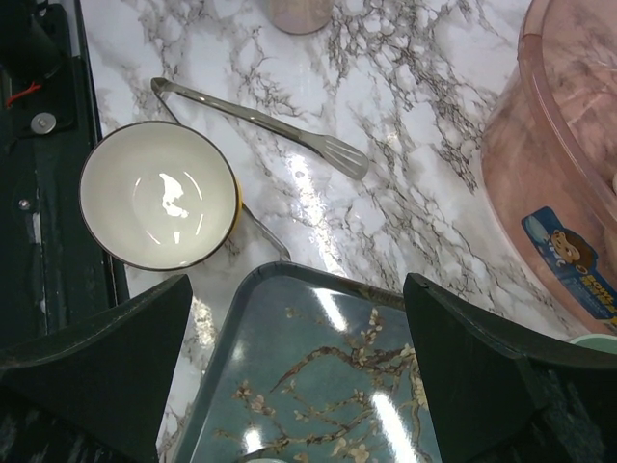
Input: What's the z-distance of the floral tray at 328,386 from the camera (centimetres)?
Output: 34.4 cm
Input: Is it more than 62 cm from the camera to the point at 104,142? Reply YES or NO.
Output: NO
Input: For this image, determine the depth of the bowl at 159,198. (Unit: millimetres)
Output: 295 mm
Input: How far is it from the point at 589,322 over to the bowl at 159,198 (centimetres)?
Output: 38.9 cm
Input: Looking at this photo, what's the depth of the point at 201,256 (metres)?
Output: 0.290 m
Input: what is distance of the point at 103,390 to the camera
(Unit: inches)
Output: 3.4 in
